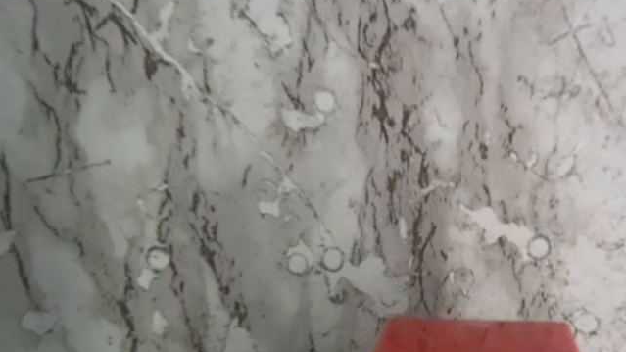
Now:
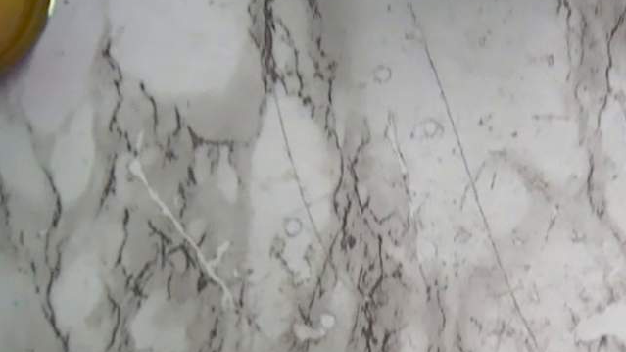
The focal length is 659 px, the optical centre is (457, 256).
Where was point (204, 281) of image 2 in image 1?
[152, 63]
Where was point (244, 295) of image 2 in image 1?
[209, 77]
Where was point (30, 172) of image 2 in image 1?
out of view
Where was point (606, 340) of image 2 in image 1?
out of view
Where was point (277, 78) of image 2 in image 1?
out of view
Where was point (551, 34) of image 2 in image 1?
out of view
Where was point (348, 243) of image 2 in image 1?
out of view
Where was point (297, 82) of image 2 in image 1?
out of view
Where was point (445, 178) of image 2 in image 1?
out of view
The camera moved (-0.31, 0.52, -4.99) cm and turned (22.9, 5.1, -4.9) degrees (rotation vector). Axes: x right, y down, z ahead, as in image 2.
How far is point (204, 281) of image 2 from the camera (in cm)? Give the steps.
In image 1: (152, 63)
Lens distortion: small, but non-square pixels can throw off triangulation
Depth ≈ 18.7 cm
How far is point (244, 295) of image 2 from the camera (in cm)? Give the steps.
In image 1: (209, 77)
Lens distortion: small, but non-square pixels can throw off triangulation
Depth ≈ 18.7 cm
